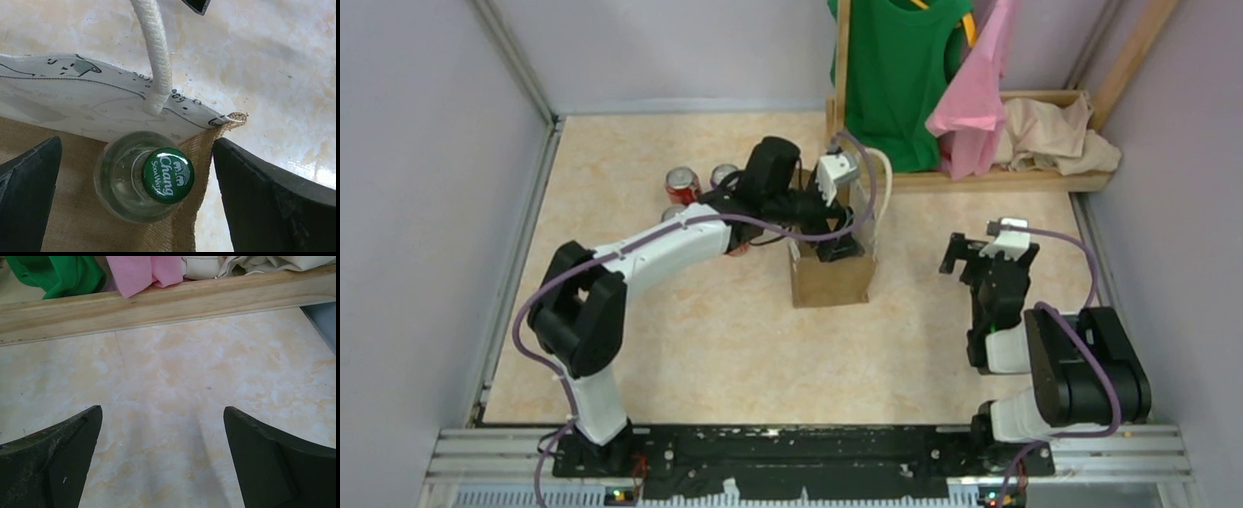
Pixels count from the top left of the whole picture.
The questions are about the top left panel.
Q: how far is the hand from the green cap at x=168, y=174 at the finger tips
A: 0.03 metres.
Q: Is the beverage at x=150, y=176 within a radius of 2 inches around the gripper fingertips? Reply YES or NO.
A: YES
